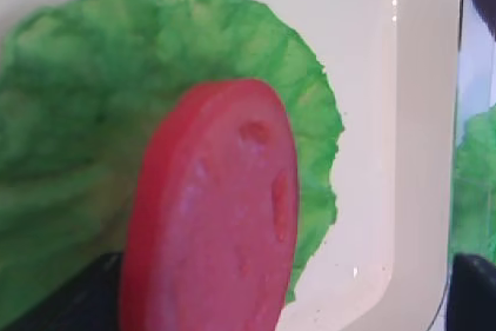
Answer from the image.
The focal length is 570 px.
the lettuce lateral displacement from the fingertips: left 5.3 centimeters
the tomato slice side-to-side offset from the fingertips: left 1.7 centimeters
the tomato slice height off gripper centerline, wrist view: up 0.9 centimeters
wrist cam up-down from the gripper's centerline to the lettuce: up 1.8 centimeters
